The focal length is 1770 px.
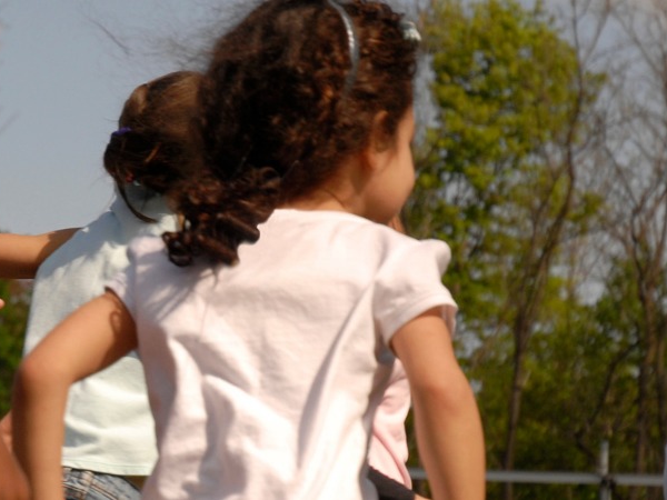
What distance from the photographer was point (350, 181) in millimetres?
2740

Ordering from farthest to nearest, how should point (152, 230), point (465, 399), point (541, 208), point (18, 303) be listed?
1. point (18, 303)
2. point (541, 208)
3. point (152, 230)
4. point (465, 399)

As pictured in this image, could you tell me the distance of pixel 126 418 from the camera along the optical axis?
372cm

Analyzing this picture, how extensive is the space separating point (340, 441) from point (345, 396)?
65 millimetres

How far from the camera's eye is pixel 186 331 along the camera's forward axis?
254 centimetres

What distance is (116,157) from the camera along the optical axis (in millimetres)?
3734

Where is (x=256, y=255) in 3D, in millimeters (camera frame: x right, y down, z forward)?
(-113, 7, 2608)

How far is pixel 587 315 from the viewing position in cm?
3416

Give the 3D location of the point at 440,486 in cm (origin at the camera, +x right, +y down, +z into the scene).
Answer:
(15, 32, 247)

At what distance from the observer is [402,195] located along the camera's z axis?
279 centimetres

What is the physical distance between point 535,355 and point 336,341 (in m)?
33.3

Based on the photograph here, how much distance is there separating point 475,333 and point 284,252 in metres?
30.2

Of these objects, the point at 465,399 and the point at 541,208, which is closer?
the point at 465,399

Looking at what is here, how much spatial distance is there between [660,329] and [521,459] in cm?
479

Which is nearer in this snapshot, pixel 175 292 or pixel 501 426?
pixel 175 292

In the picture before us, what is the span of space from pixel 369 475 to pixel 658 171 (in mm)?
27176

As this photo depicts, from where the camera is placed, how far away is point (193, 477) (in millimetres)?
2512

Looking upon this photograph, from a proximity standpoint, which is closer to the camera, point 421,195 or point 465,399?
point 465,399

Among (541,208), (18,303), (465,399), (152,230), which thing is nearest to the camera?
(465,399)

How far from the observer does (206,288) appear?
2570mm

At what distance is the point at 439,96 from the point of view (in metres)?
32.3

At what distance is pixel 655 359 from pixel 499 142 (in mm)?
4732

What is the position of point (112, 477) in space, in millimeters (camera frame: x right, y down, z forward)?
(-458, 475, 3675)
